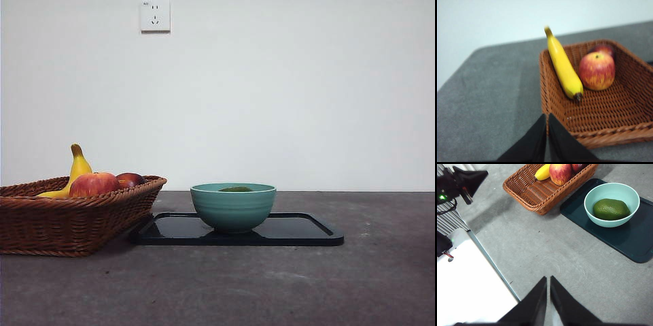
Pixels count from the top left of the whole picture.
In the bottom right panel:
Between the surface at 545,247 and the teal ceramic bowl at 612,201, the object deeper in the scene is the surface at 545,247.
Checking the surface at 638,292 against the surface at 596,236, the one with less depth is the surface at 638,292.
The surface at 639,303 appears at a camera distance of 29.3cm.
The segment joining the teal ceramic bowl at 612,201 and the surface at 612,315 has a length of 24.6cm.
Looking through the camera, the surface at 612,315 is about 29.5cm away.
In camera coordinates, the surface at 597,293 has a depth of 32.1cm.
